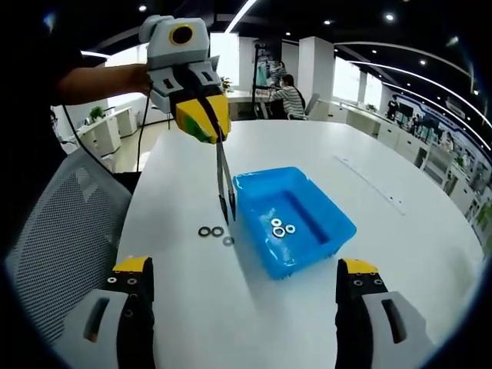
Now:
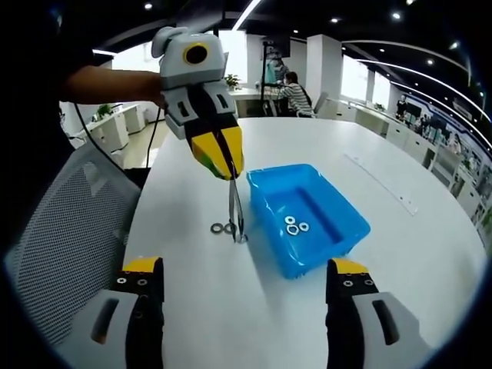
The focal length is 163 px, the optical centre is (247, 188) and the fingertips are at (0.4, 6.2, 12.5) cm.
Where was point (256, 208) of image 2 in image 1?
[242, 212]
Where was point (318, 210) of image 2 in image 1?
[305, 212]
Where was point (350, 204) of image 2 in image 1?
[336, 206]
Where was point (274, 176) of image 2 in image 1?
[261, 179]
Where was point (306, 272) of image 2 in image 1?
[292, 273]
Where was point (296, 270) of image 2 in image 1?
[282, 271]
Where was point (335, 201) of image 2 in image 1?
[321, 203]
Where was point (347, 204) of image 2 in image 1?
[333, 206]
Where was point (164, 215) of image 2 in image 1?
[154, 219]
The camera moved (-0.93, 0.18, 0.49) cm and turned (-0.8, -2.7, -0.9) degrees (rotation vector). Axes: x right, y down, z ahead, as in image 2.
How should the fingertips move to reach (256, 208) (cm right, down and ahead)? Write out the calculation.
In image 1: (242, 212)
Lens distortion: small
With the camera's turn undone = (242, 212) rotated by (0.8, 2.7, 0.9) degrees = (249, 210)
Shift in x = 249 - 256 = -7 px, too small to triangulate
Estimated depth ≈ 24.9 cm
Right of the camera = (x - centre x) * depth / focal length = (256 - 247) * 24.9 / 163 = 1.4 cm
Down from the camera = (y - centre y) * depth / focal length = (208 - 188) * 24.9 / 163 = 3.1 cm
From the fingertips = (right, down, depth) - fingertips = (1.4, 3.1, 24.9) - (0.4, 6.2, 12.5) = (1.0, -3.1, 12.4) cm
If I closed now, would that point be between the fingertips? no
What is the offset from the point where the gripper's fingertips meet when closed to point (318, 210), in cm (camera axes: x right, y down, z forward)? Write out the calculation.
In image 1: (305, 212)
Lens distortion: small
With the camera's turn undone = (305, 212) rotated by (0.8, 2.7, 0.9) degrees = (313, 211)
Shift in x = 313 - 318 = -5 px, too small to triangulate
Estimated depth ≈ 25.4 cm
Right of the camera ≈ 12.0 cm
Down from the camera ≈ 3.7 cm
From the fingertips = (right, down, depth) - fingertips = (12.0, 3.7, 25.4) - (0.4, 6.2, 12.5) = (11.6, -2.5, 12.9) cm
If I closed now, would that point be between the fingertips? no
